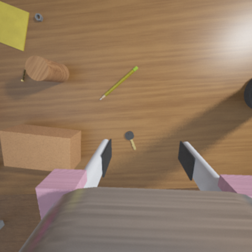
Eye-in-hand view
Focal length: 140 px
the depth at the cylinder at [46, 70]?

27.5 cm

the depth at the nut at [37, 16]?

32.5 cm

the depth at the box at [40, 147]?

33.8 cm

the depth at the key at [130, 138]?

37.7 cm

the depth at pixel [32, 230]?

145.2 cm

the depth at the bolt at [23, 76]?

35.9 cm

